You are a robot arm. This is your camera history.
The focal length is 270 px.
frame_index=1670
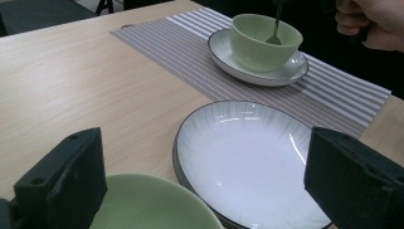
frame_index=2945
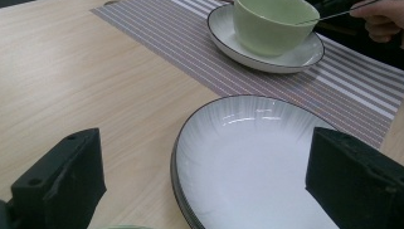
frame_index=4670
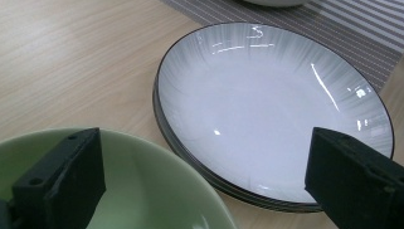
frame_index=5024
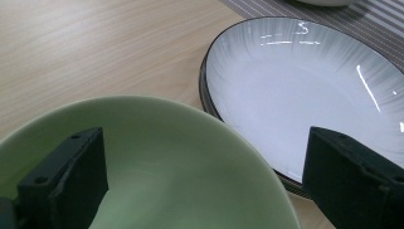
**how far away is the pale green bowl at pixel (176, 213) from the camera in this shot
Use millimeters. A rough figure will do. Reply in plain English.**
Roughly 152 mm.

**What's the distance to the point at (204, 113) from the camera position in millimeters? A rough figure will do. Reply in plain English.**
122 mm.

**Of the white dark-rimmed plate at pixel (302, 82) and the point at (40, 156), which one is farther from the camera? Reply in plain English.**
The white dark-rimmed plate at pixel (302, 82), I'd say.

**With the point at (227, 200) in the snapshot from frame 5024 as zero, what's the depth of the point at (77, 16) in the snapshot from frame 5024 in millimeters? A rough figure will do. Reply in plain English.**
Around 147 mm deeper.

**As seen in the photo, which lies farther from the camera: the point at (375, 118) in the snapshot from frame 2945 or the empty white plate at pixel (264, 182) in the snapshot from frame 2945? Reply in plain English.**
It's the point at (375, 118) in the snapshot from frame 2945.

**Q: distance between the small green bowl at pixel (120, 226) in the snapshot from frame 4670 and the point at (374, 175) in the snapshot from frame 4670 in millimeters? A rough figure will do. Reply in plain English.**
Around 120 mm.

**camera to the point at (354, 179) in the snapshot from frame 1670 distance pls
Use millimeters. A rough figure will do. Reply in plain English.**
75 mm, roughly.

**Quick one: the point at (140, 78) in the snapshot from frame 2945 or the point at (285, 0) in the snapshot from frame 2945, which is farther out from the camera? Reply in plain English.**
The point at (285, 0) in the snapshot from frame 2945 lies farther out.

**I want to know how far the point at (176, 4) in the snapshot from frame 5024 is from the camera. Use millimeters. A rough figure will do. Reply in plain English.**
325 mm or so.

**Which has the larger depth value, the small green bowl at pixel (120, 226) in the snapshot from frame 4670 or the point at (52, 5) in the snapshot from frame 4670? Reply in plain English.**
The point at (52, 5) in the snapshot from frame 4670 is farther.

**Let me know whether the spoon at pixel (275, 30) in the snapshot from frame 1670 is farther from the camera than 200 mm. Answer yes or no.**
yes

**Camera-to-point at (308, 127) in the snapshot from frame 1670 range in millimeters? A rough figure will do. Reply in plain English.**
Its depth is about 340 mm.

